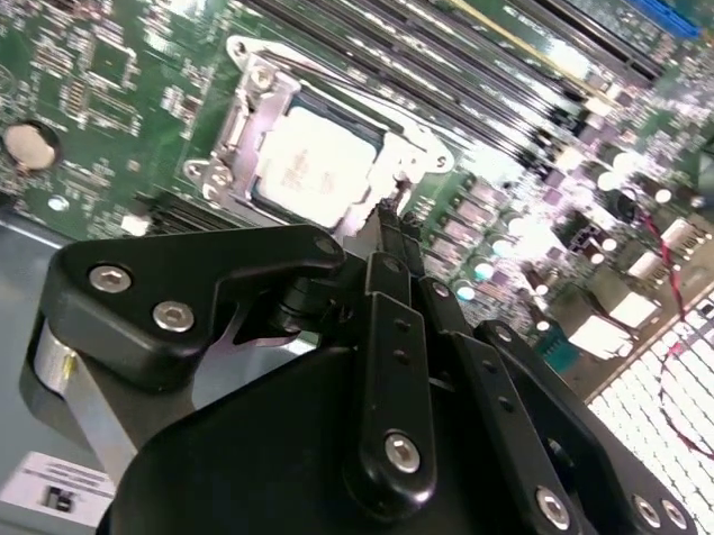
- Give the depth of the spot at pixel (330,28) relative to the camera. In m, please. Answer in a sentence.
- I'd say 0.168 metres.
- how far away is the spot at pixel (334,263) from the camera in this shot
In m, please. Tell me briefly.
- 0.109 metres or so.
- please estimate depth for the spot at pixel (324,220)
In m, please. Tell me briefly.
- Roughly 0.202 metres from the viewpoint.
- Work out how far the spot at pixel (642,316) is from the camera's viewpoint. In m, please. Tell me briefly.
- Roughly 0.198 metres from the viewpoint.
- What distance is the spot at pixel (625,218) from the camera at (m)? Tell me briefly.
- Depth: 0.188 metres.
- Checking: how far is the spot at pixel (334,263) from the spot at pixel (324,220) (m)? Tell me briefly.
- Looks like 0.095 metres.
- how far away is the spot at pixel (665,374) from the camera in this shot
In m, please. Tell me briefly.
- 0.185 metres or so.
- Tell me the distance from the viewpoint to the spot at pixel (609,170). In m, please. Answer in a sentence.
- I'd estimate 0.189 metres.
